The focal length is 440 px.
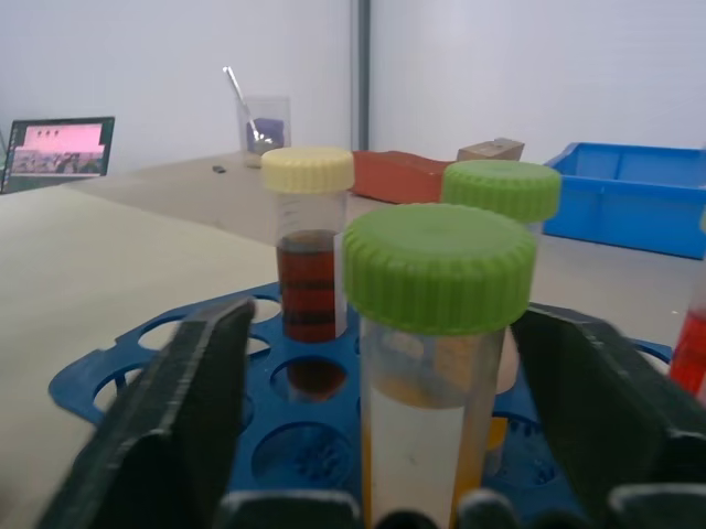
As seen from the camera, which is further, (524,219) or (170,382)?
(524,219)

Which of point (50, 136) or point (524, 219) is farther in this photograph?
point (50, 136)

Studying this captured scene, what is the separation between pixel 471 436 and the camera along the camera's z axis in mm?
87

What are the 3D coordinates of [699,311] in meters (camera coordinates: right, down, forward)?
(0.095, 0.012, 0.114)

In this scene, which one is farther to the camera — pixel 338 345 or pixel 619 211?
pixel 619 211

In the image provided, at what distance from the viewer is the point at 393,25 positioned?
0.902m

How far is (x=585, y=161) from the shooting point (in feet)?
1.872

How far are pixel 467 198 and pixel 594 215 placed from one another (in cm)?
30.4

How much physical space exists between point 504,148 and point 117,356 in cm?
45.5

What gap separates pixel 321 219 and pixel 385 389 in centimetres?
8.9

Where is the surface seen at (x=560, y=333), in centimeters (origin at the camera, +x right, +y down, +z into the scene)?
(3.9, 1.2, 7.8)

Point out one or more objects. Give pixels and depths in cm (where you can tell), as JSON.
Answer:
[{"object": "green-capped tube", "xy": [435, 365]}, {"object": "cream-capped tube", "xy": [309, 254], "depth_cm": 16.5}]

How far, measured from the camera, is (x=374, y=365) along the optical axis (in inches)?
3.29

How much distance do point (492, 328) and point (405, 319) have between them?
0.049ft

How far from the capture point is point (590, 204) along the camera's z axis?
36.5 centimetres

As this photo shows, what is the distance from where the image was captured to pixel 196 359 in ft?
0.214

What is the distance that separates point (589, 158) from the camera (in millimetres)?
568

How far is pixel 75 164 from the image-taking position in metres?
0.907
